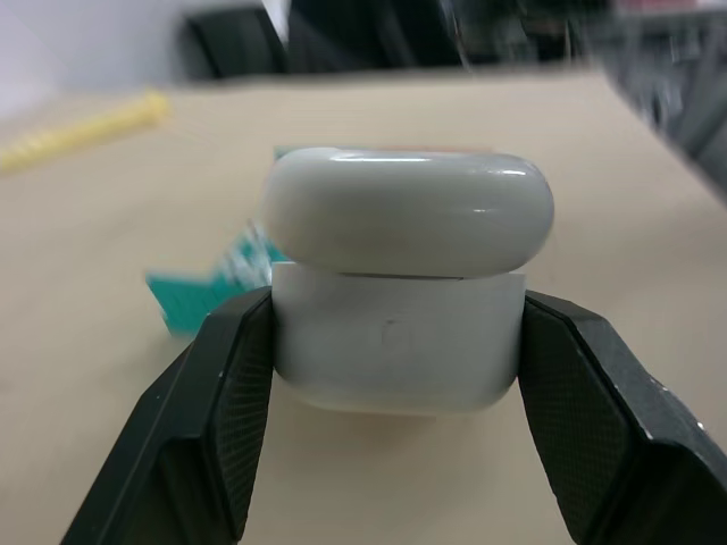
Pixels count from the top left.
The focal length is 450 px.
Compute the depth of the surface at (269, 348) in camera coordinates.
9.0 cm

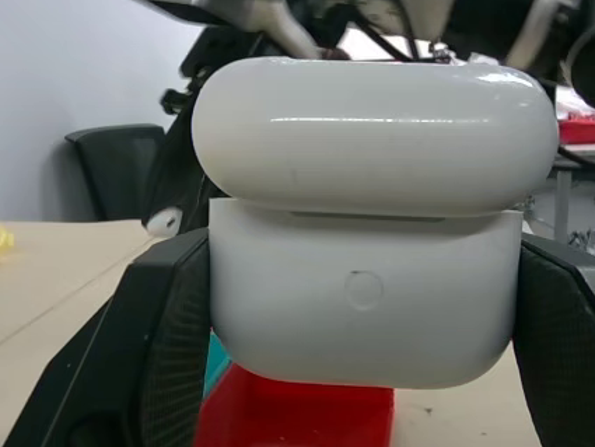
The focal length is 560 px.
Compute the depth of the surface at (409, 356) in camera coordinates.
8.5 cm

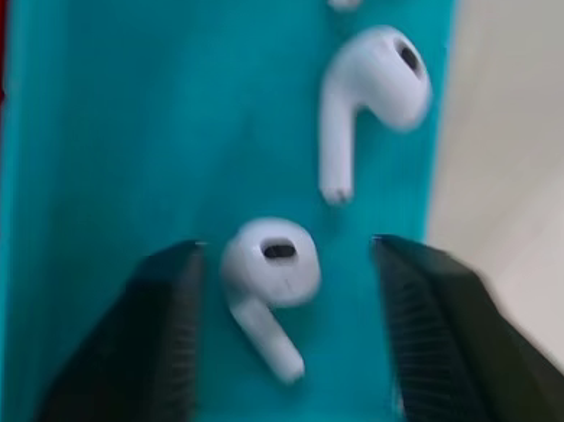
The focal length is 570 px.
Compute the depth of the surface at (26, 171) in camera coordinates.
7.7 cm

